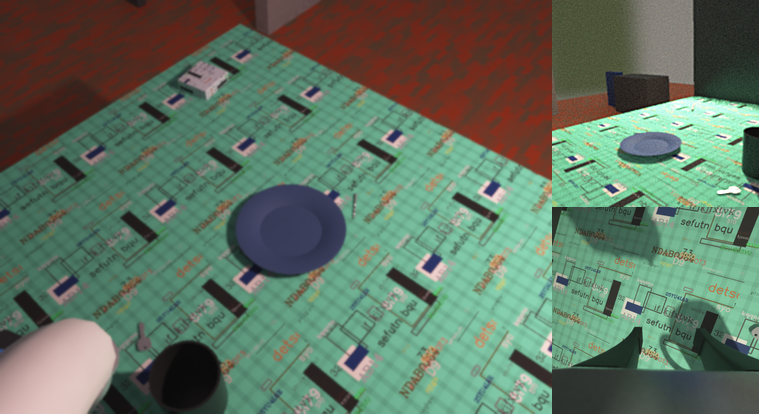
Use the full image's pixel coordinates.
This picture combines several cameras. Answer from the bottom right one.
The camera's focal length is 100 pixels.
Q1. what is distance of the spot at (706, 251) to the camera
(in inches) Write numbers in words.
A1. seven inches

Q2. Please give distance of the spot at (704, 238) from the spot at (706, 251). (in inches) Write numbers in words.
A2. one inch

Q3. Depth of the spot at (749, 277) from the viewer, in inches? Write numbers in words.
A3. six inches

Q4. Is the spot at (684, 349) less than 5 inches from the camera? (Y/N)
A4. N

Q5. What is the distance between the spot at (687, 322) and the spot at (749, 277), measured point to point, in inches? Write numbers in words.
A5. five inches

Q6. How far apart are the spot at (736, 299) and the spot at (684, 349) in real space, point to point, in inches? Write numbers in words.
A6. five inches

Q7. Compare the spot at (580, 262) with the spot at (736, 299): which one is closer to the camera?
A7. the spot at (736, 299)

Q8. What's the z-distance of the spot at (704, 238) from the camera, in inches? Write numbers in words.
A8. seven inches

